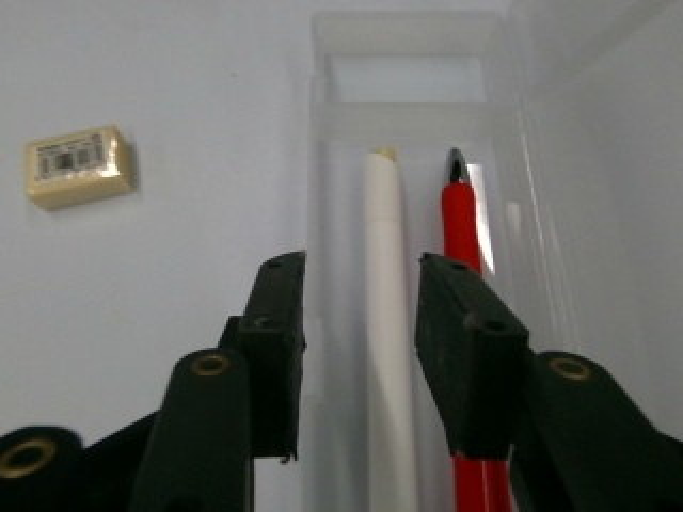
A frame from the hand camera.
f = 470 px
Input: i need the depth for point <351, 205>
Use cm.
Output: about 16.8 cm
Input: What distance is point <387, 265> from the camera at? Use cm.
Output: about 15.3 cm
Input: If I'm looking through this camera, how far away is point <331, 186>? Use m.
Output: about 0.170 m
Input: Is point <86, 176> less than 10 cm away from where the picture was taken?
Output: no
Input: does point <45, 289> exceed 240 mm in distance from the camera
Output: no
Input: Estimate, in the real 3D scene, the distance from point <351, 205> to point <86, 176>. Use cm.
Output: about 9.3 cm
